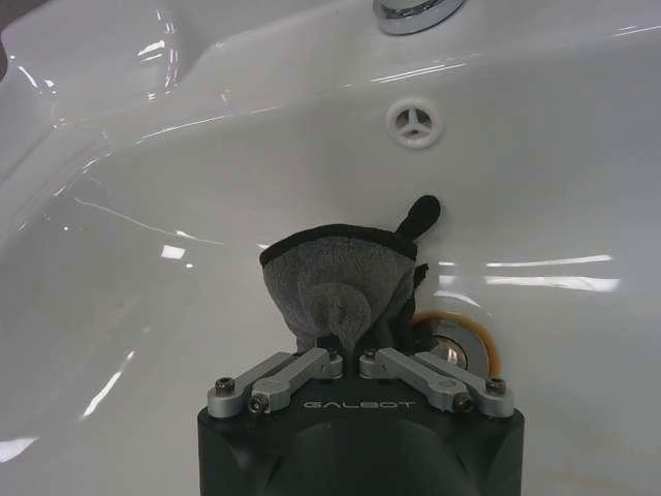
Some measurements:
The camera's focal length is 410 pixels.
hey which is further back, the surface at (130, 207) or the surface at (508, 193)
That's the surface at (130, 207).

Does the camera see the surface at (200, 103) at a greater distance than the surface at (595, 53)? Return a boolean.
True

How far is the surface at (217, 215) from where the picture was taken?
0.303 m from the camera.

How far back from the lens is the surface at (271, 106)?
I'd estimate 0.237 m.

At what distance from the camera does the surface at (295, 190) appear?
It's roughly 0.268 m from the lens.

